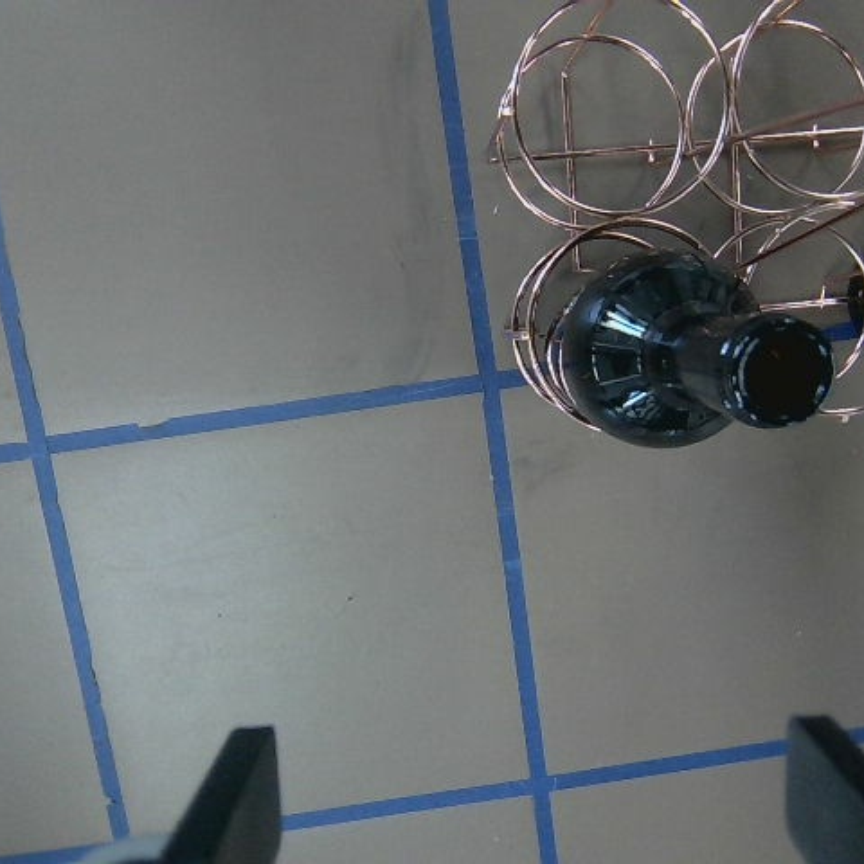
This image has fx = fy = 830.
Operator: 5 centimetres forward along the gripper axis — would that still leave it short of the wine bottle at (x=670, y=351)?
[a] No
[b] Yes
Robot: b
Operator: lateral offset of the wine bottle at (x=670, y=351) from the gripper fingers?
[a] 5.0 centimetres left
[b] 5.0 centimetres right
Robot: b
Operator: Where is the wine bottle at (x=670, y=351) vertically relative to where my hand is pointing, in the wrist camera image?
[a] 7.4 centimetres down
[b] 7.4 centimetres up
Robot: b
